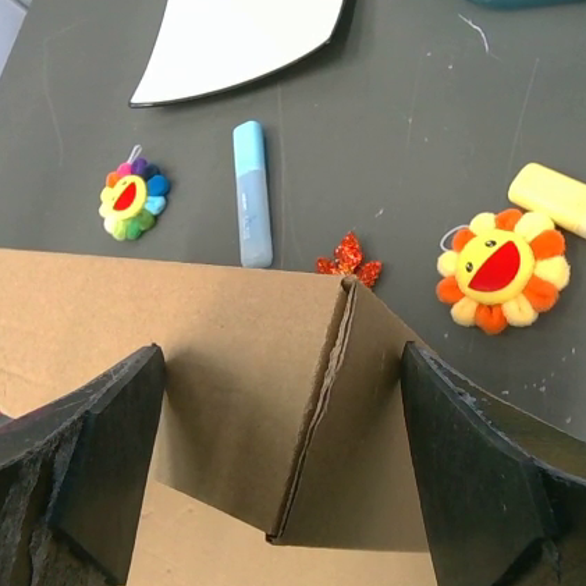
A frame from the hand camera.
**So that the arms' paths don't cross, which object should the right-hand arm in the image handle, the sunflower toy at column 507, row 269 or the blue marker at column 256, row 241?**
the sunflower toy

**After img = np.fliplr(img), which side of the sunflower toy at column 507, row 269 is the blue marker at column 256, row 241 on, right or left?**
right

